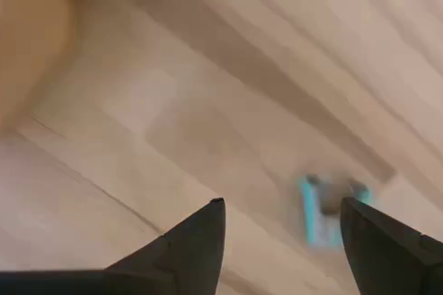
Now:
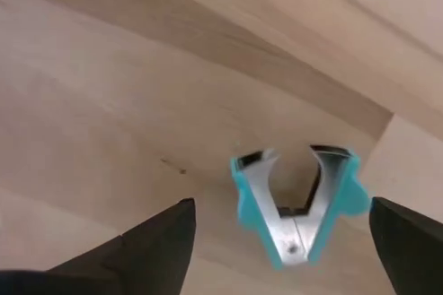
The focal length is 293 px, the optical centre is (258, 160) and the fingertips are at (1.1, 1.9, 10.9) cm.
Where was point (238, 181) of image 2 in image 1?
[304, 189]
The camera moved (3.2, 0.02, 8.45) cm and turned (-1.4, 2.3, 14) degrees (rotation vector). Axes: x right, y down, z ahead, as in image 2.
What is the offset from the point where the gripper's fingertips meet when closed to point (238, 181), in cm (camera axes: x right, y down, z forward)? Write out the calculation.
Match in image 1: (304, 189)
Lens distortion: small
Corrected for the turn = (304, 189) rotated by (1.4, -2.3, -14) degrees = (297, 171)
Disparity in x = 297 − 238 = 59 px
Pixels from centre = 297 − 258 = 39 px
Depth = (focal length × move right − pixels from centre × move ahead) / disparity = (293 × 3.2 − 39 × 8.45) / 59 = (937.6 − 329.55) / 59 = 608.05 / 59 = 10.3 cm
Right of the camera = (x − centre x) × depth / focal length = (238 − 258) × 10.3 / 293 = -0.7 cm
Down from the camera = (y − centre y) × depth / focal length = (181 − 160) × 10.3 / 293 = 0.7 cm
Offset = (right, down, depth) − fingertips = (-0.7, 0.7, 10.3) − (1.1, 1.9, 10.9) = (-1.8, -1.2, -0.6) cm
Is that point where the fingertips would close? maybe
